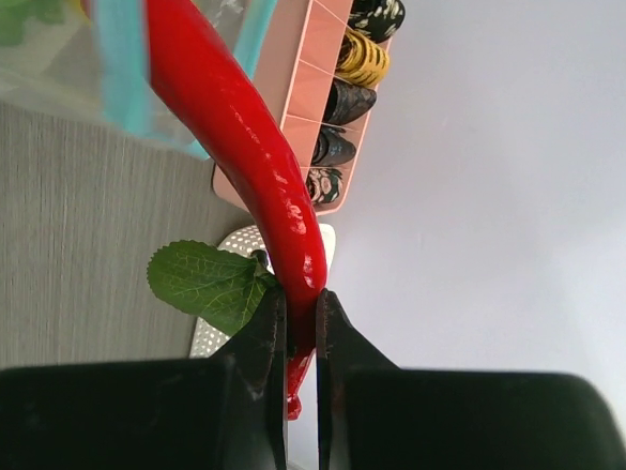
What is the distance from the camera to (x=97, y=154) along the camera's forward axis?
353mm

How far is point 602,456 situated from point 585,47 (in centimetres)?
61.7

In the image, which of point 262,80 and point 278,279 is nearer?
point 278,279

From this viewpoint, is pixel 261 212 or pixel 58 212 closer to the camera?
pixel 261 212

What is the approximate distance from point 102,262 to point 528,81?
547 millimetres

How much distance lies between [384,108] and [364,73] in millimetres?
103

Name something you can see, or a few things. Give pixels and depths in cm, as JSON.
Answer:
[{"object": "red chili", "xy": [238, 146], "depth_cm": 12.0}]

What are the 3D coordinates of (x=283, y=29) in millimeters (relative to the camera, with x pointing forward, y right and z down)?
(417, -30, -204)

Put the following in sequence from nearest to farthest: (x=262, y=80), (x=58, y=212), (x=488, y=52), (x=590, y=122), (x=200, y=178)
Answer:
(x=58, y=212) < (x=262, y=80) < (x=200, y=178) < (x=590, y=122) < (x=488, y=52)

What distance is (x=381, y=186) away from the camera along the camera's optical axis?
0.65 metres

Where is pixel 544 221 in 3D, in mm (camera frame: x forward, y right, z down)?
(553, 307, -18)

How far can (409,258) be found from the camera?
2.131ft

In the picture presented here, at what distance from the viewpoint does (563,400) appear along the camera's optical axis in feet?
0.10

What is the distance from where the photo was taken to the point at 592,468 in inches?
1.14

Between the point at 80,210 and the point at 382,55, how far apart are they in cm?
41.5

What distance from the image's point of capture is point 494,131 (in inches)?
22.26

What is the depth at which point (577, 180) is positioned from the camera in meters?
0.53

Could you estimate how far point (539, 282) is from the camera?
56.6cm
